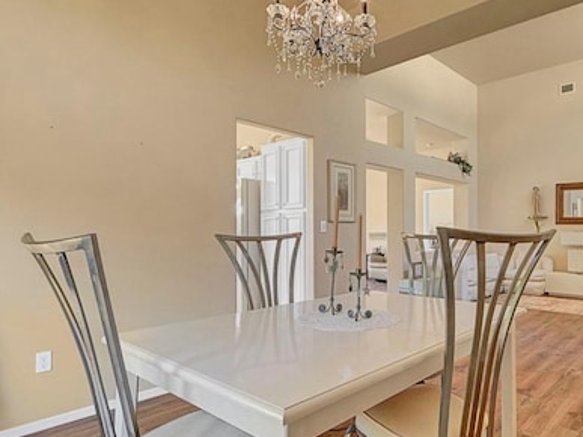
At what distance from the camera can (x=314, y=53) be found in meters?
2.52

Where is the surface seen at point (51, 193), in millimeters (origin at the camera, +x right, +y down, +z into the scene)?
(-1371, -139, 2665)

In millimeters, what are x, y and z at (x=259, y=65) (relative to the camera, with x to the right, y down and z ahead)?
(-237, -1334, 3659)

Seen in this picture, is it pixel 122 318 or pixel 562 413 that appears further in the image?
pixel 122 318

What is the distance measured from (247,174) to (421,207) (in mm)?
5978

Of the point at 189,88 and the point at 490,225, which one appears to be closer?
the point at 189,88

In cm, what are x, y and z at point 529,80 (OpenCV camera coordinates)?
(467, -271, 722)

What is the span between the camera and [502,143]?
297 inches

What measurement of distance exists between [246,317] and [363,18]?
1.77 m

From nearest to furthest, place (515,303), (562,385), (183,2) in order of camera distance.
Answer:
(515,303) → (562,385) → (183,2)

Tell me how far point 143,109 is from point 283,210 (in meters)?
1.99

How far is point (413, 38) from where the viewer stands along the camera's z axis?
361 centimetres

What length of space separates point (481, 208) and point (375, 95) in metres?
4.27

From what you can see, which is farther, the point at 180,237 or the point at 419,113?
the point at 419,113

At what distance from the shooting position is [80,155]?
9.09 ft

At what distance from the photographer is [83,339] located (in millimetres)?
1172

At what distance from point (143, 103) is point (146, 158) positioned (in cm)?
38

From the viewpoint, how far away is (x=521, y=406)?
235 centimetres

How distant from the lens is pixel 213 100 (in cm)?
335

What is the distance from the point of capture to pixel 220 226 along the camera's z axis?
3.40m

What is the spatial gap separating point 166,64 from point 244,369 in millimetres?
2602

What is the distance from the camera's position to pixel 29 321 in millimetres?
2583

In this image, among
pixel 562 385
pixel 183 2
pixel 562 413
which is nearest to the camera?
pixel 562 413
